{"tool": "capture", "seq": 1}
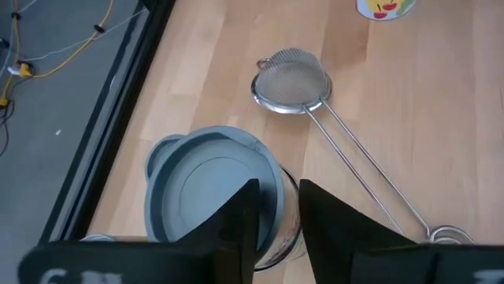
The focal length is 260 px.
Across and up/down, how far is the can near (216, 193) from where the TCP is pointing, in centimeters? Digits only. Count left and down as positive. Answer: 2.7, 0.5
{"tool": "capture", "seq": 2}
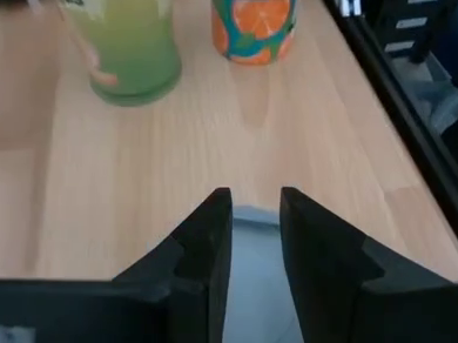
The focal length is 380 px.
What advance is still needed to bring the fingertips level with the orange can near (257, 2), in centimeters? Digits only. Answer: 15.6
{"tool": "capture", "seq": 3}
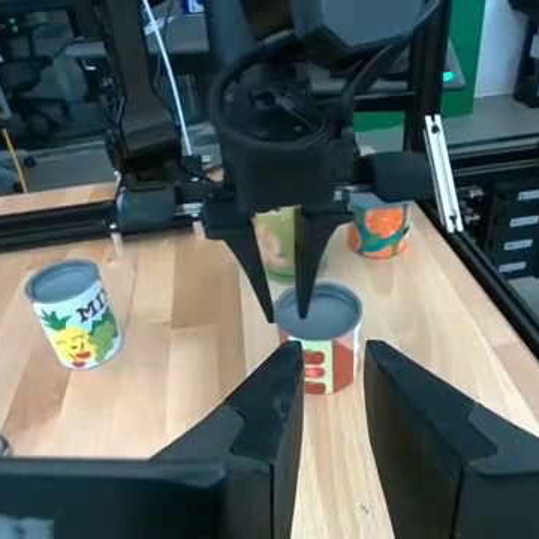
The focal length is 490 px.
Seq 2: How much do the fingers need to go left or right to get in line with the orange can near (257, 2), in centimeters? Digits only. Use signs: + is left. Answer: -1.4
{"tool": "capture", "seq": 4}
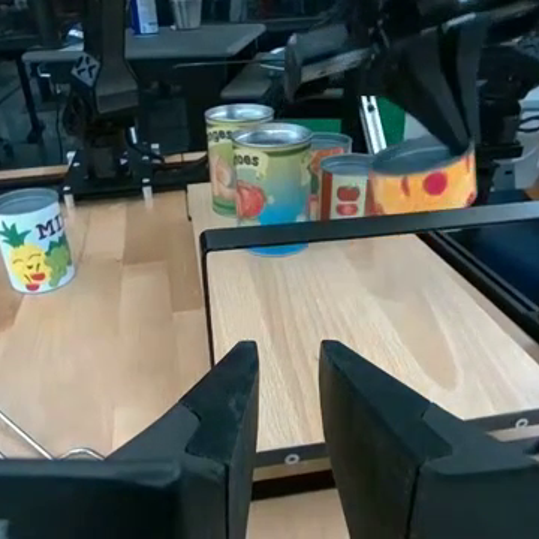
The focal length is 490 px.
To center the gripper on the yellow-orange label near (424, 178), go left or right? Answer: right
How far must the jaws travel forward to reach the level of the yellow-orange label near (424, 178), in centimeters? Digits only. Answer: 19.2
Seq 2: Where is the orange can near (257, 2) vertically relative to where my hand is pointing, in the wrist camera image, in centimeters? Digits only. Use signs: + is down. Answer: -5.2
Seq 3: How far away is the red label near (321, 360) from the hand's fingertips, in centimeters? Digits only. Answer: 23.0
